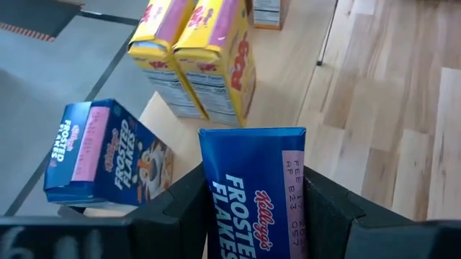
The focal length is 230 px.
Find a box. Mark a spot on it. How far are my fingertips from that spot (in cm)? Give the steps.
Where the fingertips would meet: pixel (253, 172), depth ~ 11.0 cm
Box: pixel (256, 191), depth ~ 7.9 cm
Forward = object depth - fingertip depth = 7.9 - 11.0 = -3.1 cm
Right of the fingertips ~ -0.2 cm
Down from the fingertips ~ 0.1 cm
Straight-line distance = sqrt(forward**2 + right**2 + down**2) = sqrt((-3.1)**2 + (-0.2)**2 + 0.1**2) = 3.1 cm
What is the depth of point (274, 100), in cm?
28.8
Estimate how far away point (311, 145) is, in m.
0.406
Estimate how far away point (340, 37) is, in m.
0.492
